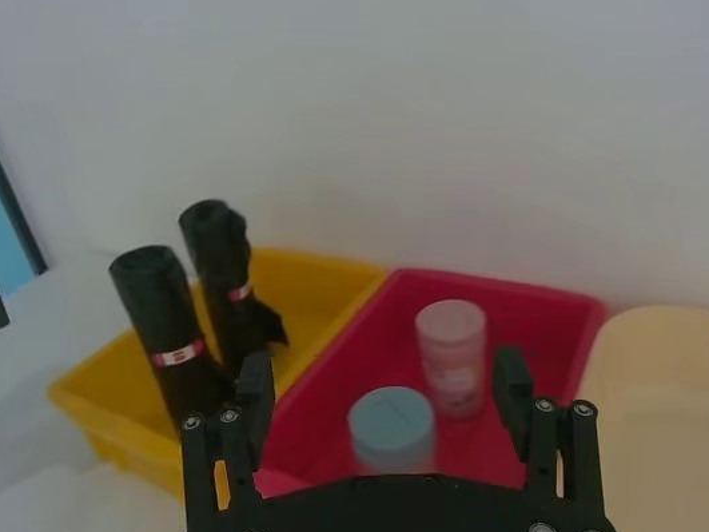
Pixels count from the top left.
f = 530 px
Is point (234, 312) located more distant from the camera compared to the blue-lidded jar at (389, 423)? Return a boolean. True
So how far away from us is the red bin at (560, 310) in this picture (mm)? ~414 millimeters
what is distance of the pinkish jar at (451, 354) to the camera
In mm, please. ~371 millimeters
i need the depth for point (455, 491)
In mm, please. ~109 millimeters
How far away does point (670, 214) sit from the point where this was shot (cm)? ~36.0 centimeters
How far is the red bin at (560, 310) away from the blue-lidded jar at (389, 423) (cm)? ~18.7 centimeters
